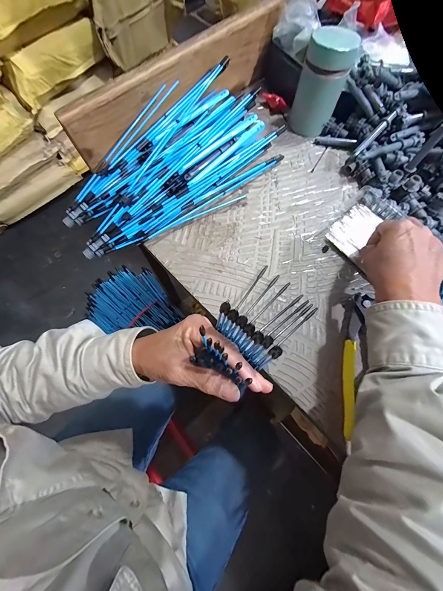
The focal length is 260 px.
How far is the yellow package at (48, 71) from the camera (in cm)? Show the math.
Edges: (11, 90), (92, 25)
True size ≈ 38.6 cm
Apparent size = √((92 - 11)² + (90 - 25)²) = 104 px
Depth = focal length × true size / apparent size = 260 × 38.6 / 104 = 96.5 cm
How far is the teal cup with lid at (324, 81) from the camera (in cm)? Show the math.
Edges: (340, 26), (310, 138)
True size ≈ 17.5 cm
Apparent size = √((340 - 310)² + (138 - 26)²) = 116 px
Depth = focal length × true size / apparent size = 260 × 17.5 / 116 = 39.2 cm
